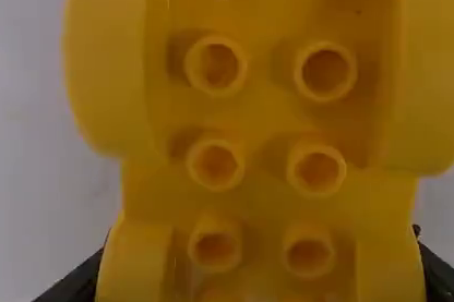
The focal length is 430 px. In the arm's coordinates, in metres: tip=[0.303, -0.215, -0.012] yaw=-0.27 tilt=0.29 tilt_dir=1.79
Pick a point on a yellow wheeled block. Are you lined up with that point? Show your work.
Yellow wheeled block: at (276, 39)
Where the gripper would land: (260, 263)
Error right in the image ≈ 0.005 m
Error up in the image ≈ 0.049 m
Image right, in the arm's axes = (cos(yaw), sin(yaw)) = (cos(-0.27), sin(-0.27)) = (0.964, -0.267)
Image up, in the arm's axes = (-sin(yaw), cos(yaw)) = (0.267, 0.964)
Move = error right × image right + error up × image up = 0.005 × (0.964, -0.267) + 0.049 × (0.267, 0.964) = (0.018, 0.046) m
Target = tip + move = (0.303, -0.215) + (0.018, 0.046) = (0.321, -0.169) m
Distance to move = √(0.018² + 0.046²) = 0.049 m
Lined up (within 0.02 m)? 0.049 ≥ 0.02, so no
